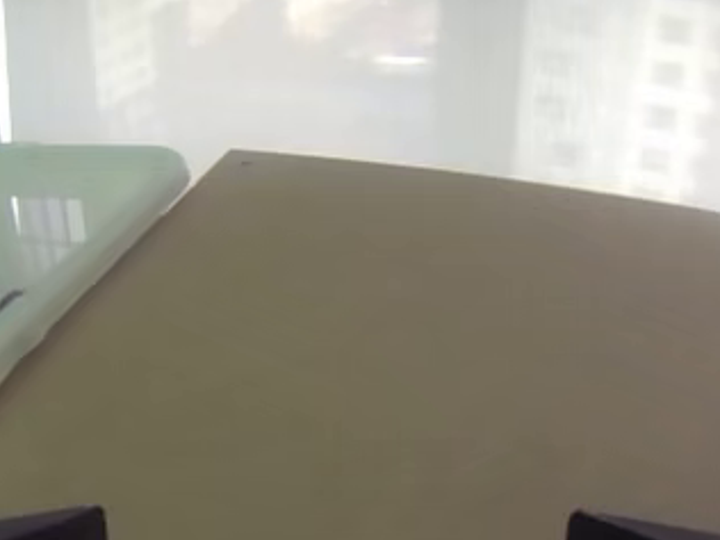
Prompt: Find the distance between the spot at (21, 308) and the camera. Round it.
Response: Approx. 37 cm.

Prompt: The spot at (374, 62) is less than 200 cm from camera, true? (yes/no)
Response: Yes.

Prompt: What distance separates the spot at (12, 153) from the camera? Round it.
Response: Approx. 60 cm.

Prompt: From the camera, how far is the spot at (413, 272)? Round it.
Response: Approx. 45 cm.

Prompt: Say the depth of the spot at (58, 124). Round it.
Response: Approx. 89 cm.

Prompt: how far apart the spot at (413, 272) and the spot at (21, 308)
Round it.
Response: Approx. 22 cm.

